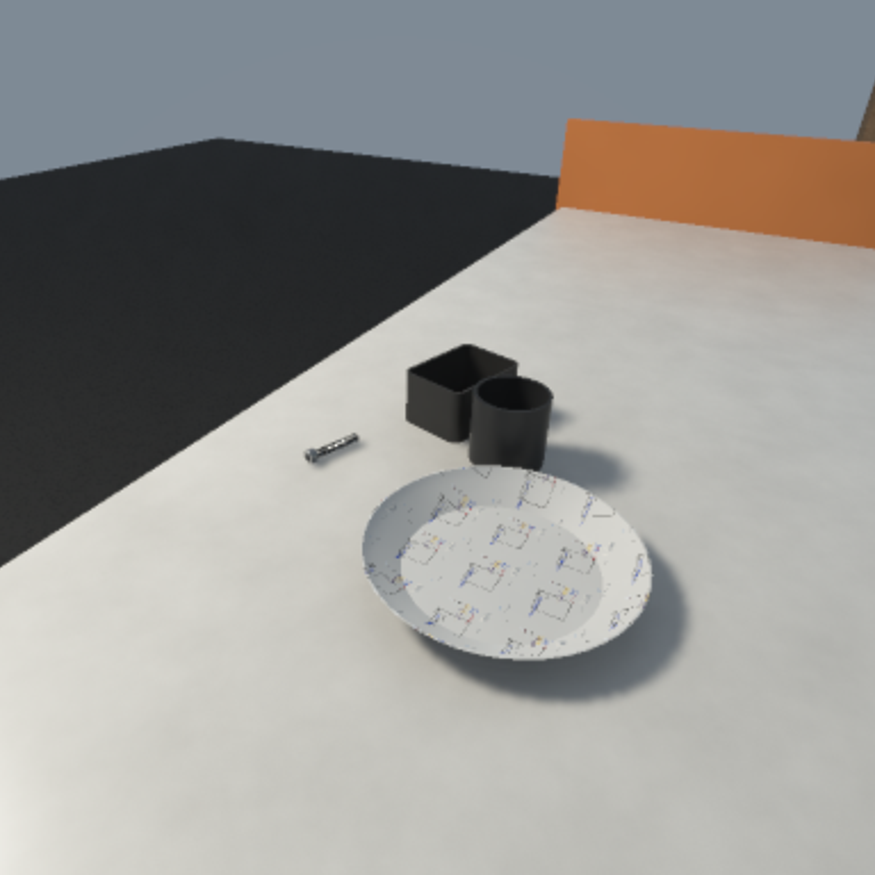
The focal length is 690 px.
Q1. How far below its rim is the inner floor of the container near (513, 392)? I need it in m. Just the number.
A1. 0.06

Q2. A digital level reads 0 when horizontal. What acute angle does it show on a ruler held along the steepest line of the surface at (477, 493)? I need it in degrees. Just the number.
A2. 35

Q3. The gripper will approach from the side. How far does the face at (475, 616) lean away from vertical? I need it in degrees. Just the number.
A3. 90

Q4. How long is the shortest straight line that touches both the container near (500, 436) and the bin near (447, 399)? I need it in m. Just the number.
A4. 0.01

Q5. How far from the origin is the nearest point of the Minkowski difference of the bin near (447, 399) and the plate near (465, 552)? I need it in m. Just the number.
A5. 0.07

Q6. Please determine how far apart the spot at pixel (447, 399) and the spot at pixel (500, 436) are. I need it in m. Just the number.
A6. 0.07

